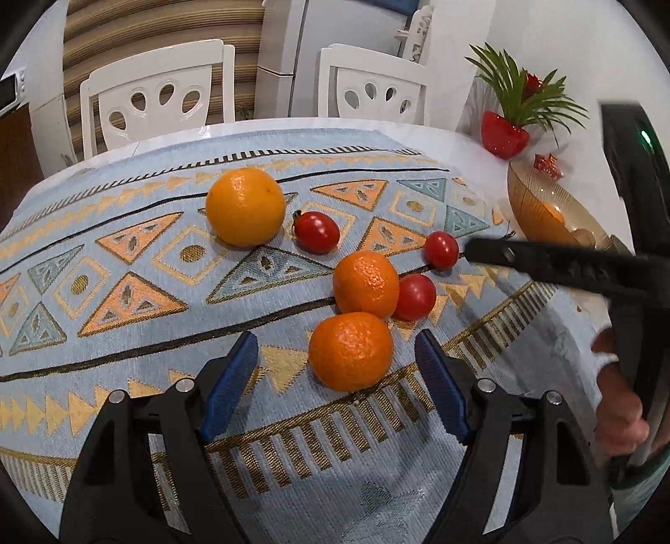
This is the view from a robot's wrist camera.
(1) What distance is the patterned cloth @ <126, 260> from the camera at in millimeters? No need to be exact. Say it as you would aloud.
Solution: one hundred forty-three millimetres
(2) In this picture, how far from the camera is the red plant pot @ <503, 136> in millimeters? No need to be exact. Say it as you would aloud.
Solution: five hundred twenty-six millimetres
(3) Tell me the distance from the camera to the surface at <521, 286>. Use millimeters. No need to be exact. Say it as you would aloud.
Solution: two hundred one millimetres
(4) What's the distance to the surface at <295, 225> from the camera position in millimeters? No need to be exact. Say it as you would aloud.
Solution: one hundred seventy-six millimetres
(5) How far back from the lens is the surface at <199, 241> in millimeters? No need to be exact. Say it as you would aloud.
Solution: one hundred sixty-eight millimetres
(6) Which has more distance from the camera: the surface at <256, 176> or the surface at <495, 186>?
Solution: the surface at <495, 186>
